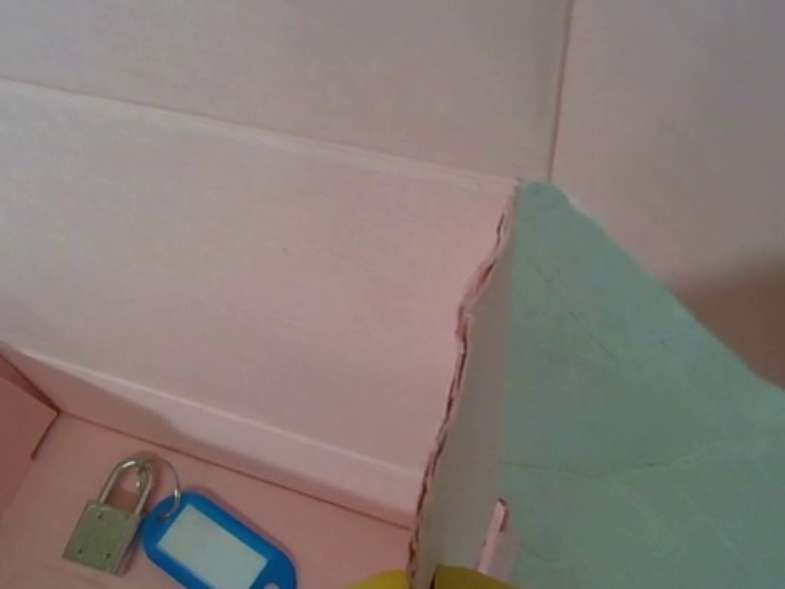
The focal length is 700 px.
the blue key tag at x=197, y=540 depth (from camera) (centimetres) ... 19.4
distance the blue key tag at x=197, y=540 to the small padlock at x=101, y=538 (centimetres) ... 2.9
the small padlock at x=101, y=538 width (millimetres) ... 16
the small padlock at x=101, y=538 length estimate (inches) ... 1.2
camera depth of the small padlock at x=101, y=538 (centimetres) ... 19.8
